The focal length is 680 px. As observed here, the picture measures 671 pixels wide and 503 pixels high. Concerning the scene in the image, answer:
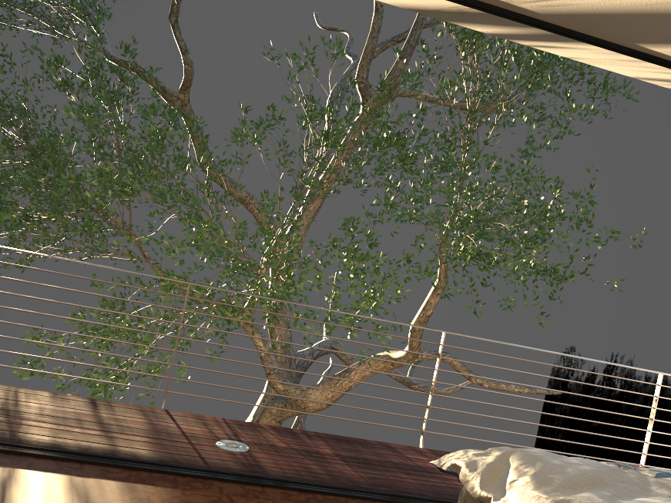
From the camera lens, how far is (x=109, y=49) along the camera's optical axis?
36.4 feet

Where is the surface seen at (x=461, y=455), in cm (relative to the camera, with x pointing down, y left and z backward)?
(76, -47, -251)

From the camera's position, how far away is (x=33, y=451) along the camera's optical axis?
3.07 m

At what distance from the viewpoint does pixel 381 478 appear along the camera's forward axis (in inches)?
142

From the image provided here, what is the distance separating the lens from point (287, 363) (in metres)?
12.3

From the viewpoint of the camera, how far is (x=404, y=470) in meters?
3.85

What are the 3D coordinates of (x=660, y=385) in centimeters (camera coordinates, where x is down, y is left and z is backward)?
(95, -230, -470)

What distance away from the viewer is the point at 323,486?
11.0 ft

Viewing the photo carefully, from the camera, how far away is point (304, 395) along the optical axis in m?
11.2

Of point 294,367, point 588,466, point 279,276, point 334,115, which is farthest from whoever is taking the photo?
point 334,115

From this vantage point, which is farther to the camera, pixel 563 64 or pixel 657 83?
pixel 563 64

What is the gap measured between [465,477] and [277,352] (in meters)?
10.1

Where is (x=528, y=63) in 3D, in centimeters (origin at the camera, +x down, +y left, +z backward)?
(-192, -197, -683)

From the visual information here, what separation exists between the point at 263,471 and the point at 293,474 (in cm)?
16

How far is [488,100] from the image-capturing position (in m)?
7.36

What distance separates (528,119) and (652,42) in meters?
4.26

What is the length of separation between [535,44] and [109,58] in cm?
862

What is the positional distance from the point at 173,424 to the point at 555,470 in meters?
2.31

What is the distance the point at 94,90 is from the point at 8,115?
1264 millimetres

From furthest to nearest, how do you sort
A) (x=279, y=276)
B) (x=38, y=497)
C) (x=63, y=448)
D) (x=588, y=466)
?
1. (x=279, y=276)
2. (x=63, y=448)
3. (x=38, y=497)
4. (x=588, y=466)

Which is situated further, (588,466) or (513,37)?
(513,37)

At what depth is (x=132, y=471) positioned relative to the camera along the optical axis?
3092 millimetres
